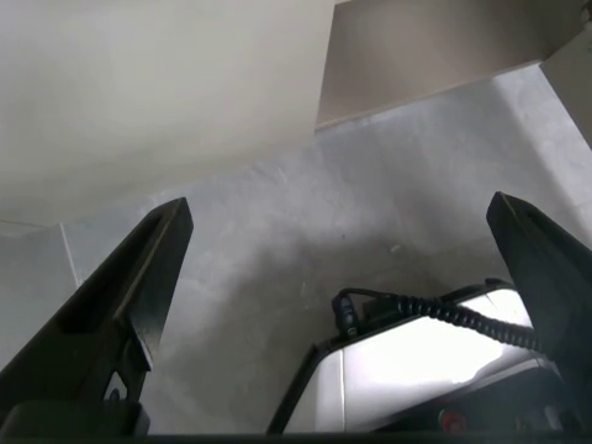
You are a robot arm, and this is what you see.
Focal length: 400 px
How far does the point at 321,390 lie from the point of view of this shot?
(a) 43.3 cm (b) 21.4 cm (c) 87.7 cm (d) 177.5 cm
(a)
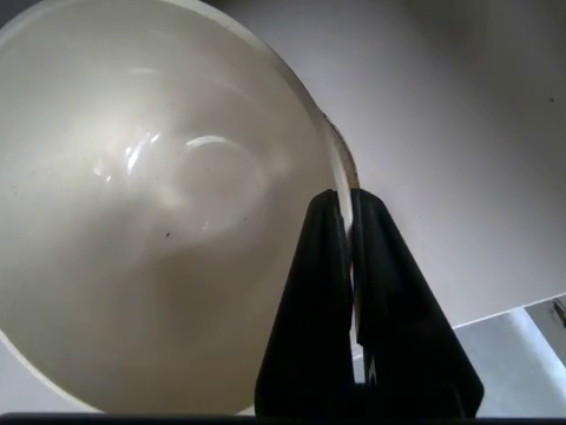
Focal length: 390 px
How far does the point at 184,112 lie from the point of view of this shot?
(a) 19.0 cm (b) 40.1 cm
(a)
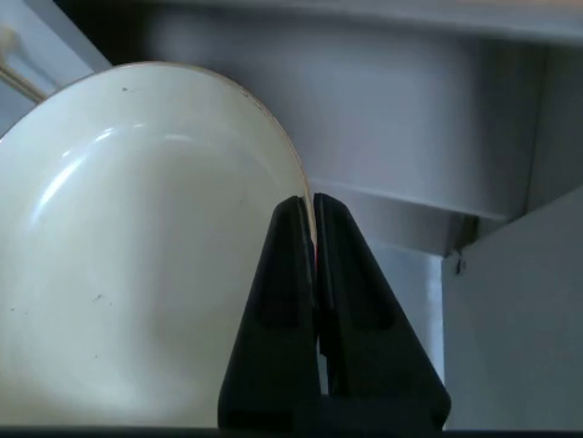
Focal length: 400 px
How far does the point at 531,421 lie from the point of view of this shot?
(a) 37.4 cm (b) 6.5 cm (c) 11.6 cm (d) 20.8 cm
(a)
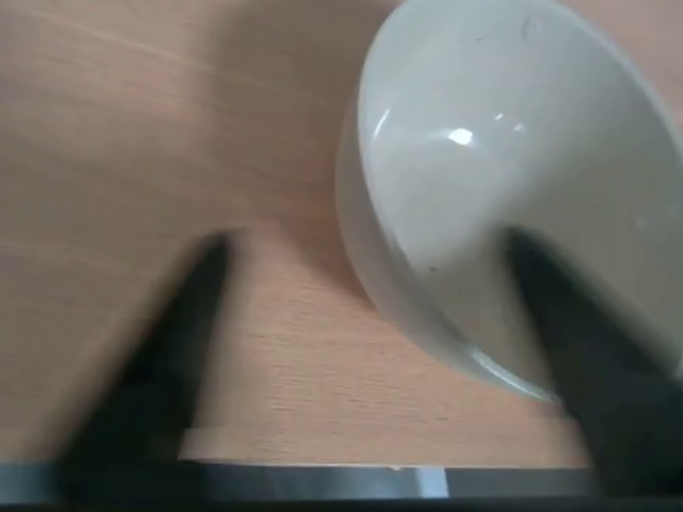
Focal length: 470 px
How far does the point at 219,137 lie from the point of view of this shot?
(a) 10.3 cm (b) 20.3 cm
(b)
